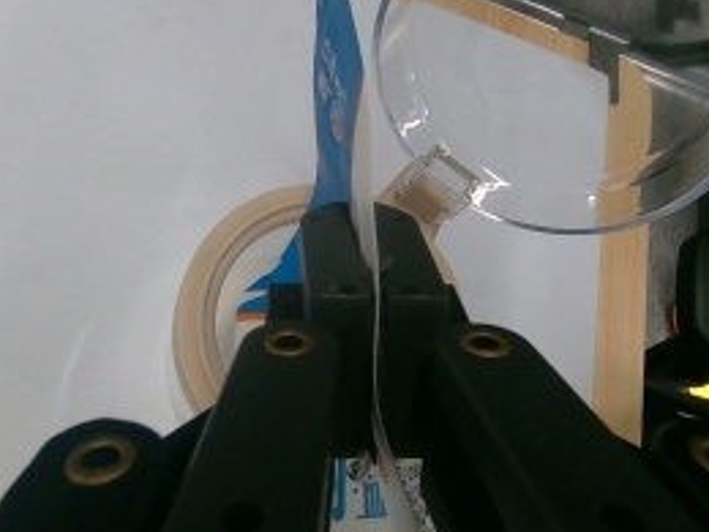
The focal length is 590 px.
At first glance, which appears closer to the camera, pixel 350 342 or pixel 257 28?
pixel 350 342

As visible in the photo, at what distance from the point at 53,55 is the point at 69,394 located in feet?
0.473

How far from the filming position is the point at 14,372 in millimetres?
208

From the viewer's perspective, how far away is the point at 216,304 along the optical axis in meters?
0.149

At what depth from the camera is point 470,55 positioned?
12.86 inches

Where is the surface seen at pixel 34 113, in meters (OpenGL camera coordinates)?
(-0.133, 0.064, -0.237)

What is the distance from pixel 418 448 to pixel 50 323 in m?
0.179

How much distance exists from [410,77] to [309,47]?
165 mm

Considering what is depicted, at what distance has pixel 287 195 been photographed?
0.522 feet

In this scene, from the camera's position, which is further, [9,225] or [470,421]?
[9,225]

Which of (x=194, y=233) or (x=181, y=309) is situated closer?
(x=181, y=309)

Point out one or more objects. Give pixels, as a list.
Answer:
- bag (336, 91)

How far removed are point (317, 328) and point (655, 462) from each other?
43mm

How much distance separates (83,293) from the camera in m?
0.223

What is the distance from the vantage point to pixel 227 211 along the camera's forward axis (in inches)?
9.93

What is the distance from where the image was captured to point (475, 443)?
67 millimetres

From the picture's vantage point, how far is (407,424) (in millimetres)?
90

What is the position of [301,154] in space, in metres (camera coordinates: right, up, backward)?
(-0.025, 0.051, -0.272)
